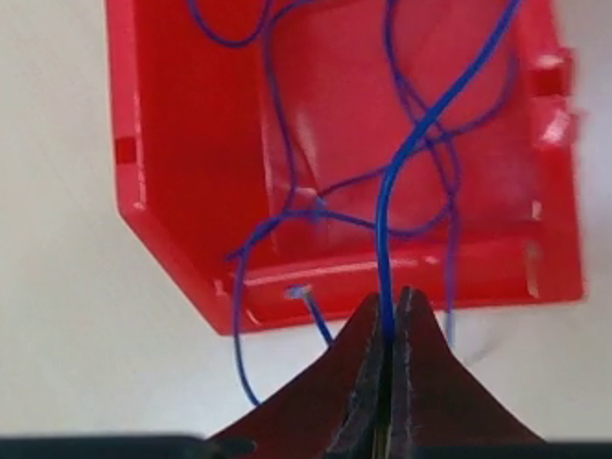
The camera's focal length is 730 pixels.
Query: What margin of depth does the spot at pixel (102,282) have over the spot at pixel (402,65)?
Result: 41 mm
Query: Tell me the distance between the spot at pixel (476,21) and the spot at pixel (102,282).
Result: 176 mm
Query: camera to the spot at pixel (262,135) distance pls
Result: 275 mm
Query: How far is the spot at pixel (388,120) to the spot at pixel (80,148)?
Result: 127 mm
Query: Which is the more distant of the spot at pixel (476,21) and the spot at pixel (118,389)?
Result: The spot at pixel (118,389)
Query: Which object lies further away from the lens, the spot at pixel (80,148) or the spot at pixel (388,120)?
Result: The spot at pixel (80,148)
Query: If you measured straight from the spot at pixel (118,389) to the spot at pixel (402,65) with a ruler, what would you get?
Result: 166 mm
